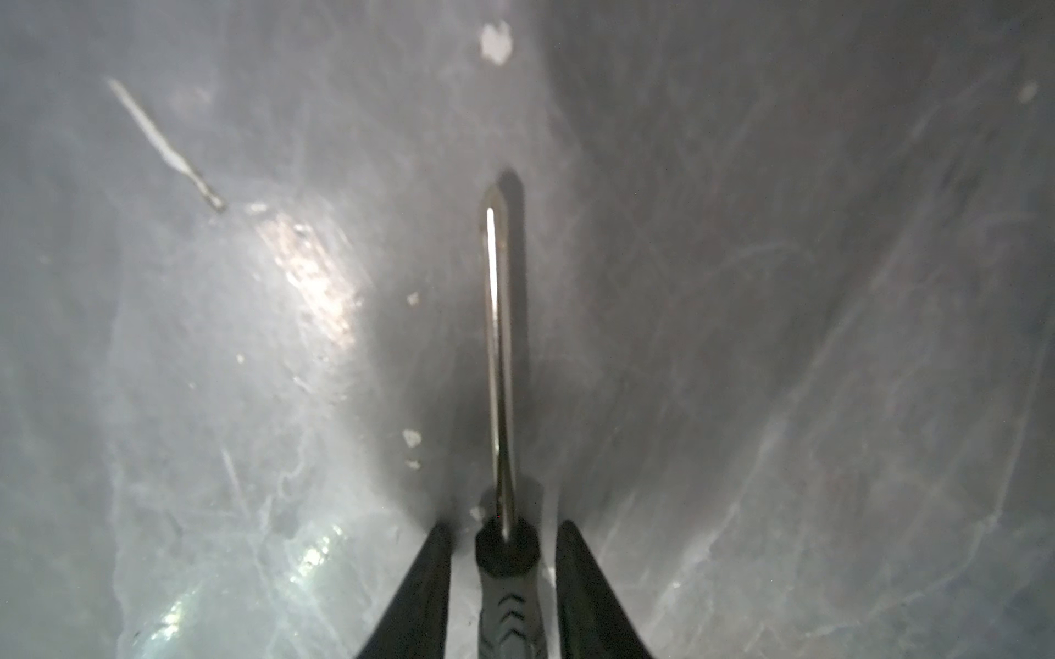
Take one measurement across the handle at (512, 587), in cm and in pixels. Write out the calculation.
Actual span ≈ 1.2 cm
Endpoints: (482, 589), (537, 587)
Span in pixels = √((537 − 482)² + (589 − 587)²) = 55 px
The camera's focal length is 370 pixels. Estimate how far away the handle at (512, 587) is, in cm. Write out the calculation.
Distance from the camera = focal length × actual span ÷ span in pixels = 370 × 1.2 ÷ 55 = 8.1 cm
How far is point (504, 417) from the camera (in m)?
0.077
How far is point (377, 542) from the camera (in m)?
0.091
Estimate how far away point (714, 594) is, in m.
0.114
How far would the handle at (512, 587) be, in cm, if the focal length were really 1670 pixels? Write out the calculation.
Distance from the camera = focal length × actual span ÷ span in pixels = 1670 × 1.2 ÷ 55 = 36.4 cm
